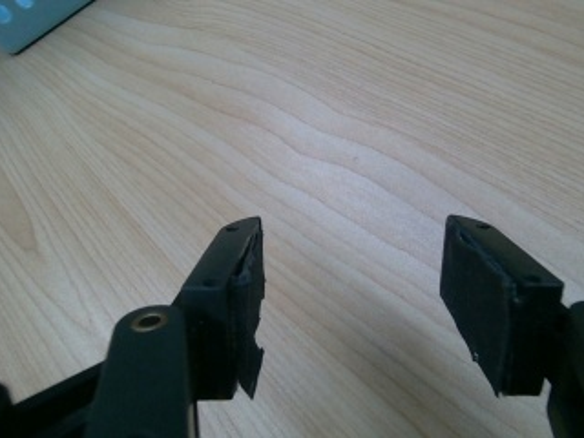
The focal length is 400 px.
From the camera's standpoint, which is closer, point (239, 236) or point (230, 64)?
point (239, 236)

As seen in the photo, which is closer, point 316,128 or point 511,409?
point 511,409

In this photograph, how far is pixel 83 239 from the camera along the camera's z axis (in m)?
0.17

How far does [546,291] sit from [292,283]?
92mm

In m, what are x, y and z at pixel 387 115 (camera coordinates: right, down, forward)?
(0.043, -0.046, 0.173)

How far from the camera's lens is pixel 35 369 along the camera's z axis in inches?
5.90

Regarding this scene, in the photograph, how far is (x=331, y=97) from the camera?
185 mm

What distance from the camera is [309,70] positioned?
0.645 feet

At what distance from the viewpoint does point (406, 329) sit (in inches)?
5.07

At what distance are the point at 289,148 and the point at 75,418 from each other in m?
0.13

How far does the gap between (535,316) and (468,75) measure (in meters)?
0.14

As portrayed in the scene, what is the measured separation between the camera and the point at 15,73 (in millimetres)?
246

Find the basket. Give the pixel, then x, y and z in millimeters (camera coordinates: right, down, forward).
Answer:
[15, 20], at (-161, -116, 243)

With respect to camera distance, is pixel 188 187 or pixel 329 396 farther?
pixel 188 187

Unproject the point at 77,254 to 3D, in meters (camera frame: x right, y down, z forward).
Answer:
(-0.088, 0.015, 0.171)

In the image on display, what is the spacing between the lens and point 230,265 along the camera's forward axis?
0.256 feet

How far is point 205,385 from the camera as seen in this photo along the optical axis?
7.3 centimetres

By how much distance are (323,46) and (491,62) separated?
0.08 m
